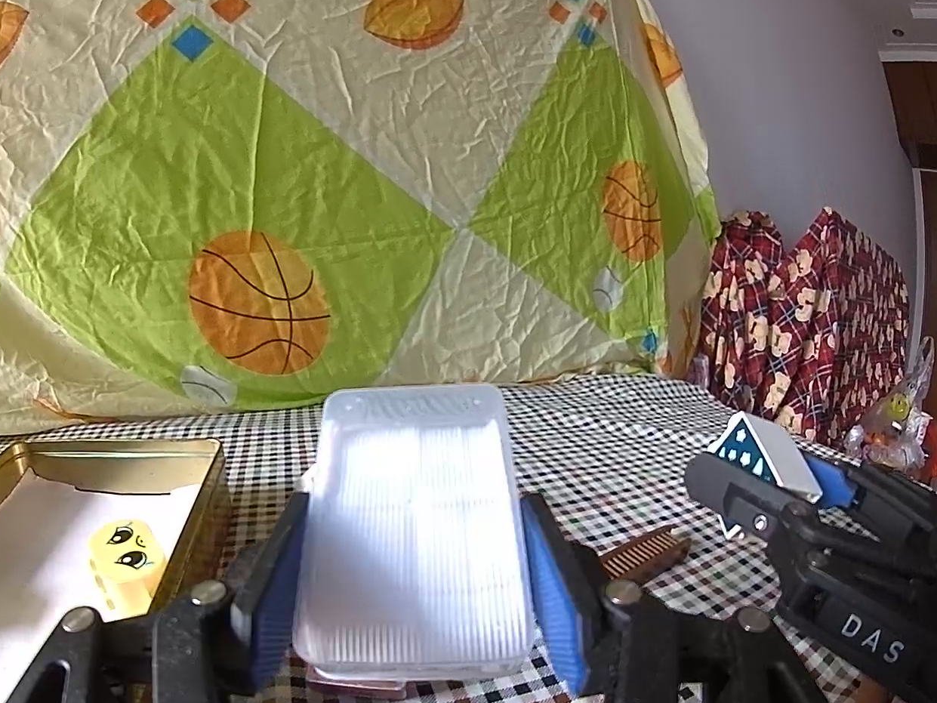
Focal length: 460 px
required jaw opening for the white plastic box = 51 mm.
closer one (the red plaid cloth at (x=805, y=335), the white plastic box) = The white plastic box.
